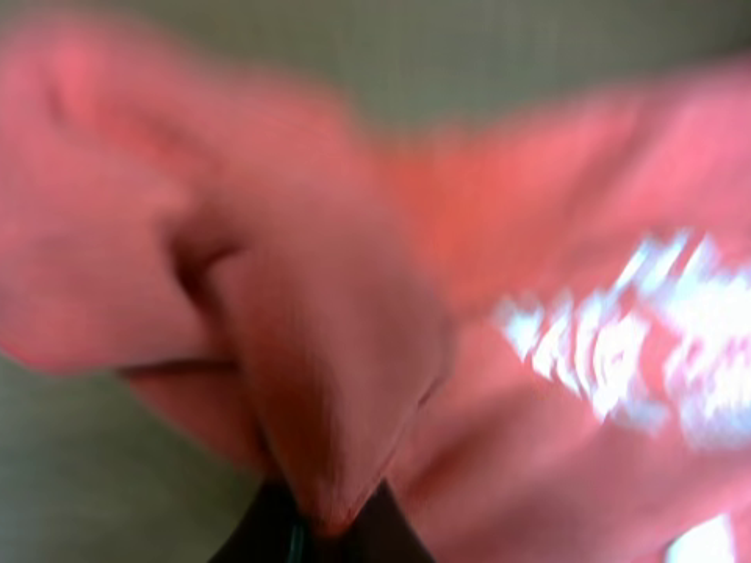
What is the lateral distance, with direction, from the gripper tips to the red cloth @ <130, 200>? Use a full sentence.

In the left-right direction, the red cloth @ <130, 200> is displaced from the claw by 0.050 metres left.

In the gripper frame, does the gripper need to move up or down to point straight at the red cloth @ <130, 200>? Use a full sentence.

For pointing at the red cloth @ <130, 200>, the required vertical shift in the end effector's frame is up.

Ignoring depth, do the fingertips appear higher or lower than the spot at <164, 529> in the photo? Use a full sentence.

The fingertips are higher in the photo.

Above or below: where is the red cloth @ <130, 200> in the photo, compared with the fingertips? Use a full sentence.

In the photo, the red cloth @ <130, 200> is above the fingertips.

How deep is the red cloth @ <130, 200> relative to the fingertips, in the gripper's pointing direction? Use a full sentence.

Depth-wise, along the approach, the red cloth @ <130, 200> lies in front of the fingers by 0.053 metres.

